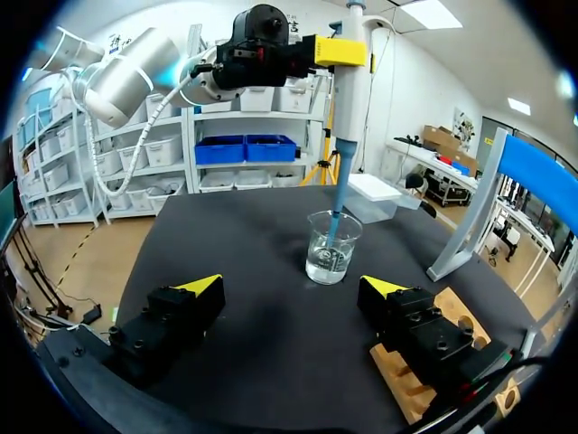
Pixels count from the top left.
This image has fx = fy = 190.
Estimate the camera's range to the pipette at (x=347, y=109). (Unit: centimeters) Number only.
14.1
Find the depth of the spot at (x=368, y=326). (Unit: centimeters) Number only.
18.3
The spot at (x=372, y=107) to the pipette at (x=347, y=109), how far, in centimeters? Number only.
255.6
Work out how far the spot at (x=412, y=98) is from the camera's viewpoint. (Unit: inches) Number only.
84.9
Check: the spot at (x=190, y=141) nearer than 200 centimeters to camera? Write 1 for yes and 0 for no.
1
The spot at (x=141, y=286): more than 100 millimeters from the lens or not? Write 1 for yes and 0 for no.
1
